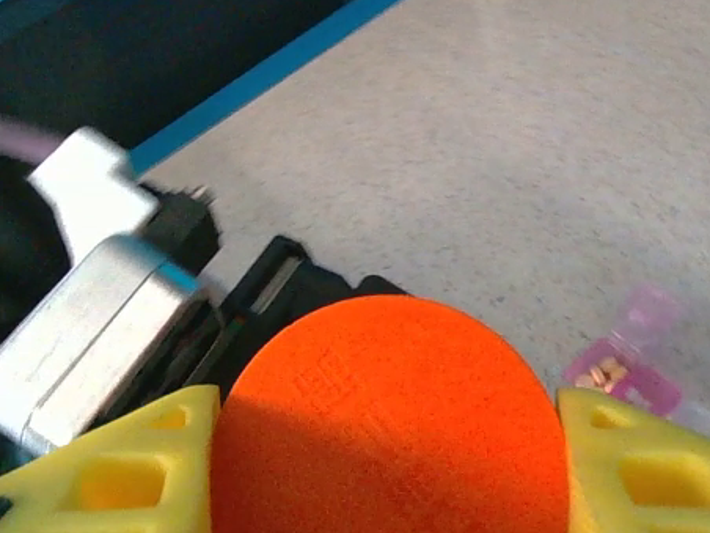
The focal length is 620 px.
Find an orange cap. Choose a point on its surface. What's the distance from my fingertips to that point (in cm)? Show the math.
Where the fingertips would meet: at (394, 428), depth ≈ 9.3 cm
Orange cap: at (388, 437), depth ≈ 7.6 cm
Ahead = object depth - fingertip depth = 7.6 - 9.3 = -1.7 cm
Right of the fingertips ≈ -0.1 cm
Down from the fingertips ≈ -0.5 cm
Total distance = √(ahead² + right² + down²) = √((-1.7)² + (-0.1)² + (-0.5)²) = 1.8 cm
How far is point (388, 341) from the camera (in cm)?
8.3
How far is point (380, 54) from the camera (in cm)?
68.4
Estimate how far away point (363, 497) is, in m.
0.073
